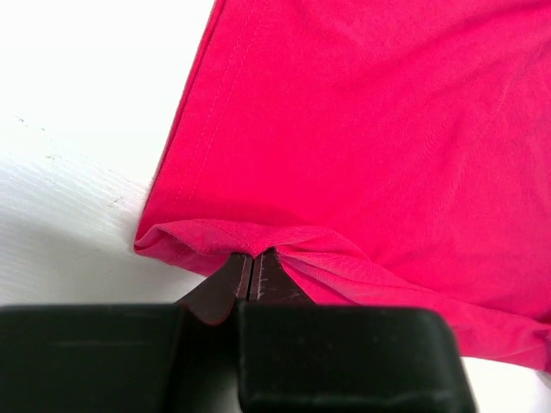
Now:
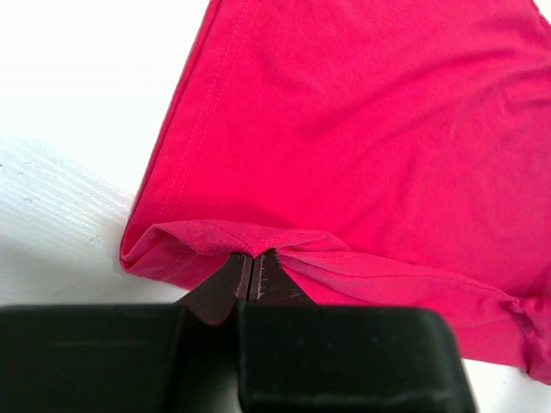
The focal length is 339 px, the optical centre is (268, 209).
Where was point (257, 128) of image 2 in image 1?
[288, 86]
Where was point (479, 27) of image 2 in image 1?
out of view
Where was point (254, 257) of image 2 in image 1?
on the gripper
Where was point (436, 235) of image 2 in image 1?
[480, 208]
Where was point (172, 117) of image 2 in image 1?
[195, 72]
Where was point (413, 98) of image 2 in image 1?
[463, 52]
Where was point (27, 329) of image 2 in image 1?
on the gripper
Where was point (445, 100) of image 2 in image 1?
[499, 54]
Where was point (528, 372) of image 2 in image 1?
out of view
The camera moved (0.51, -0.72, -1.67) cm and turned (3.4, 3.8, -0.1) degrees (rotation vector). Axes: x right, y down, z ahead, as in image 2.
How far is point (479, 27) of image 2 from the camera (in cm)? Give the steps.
Match in image 1: out of view, so can't triangulate
Depth by eye ≈ 27.4 cm
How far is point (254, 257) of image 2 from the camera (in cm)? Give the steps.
Match in image 1: it moves with the camera, so can't triangulate
Depth by eye ≈ 11.9 cm
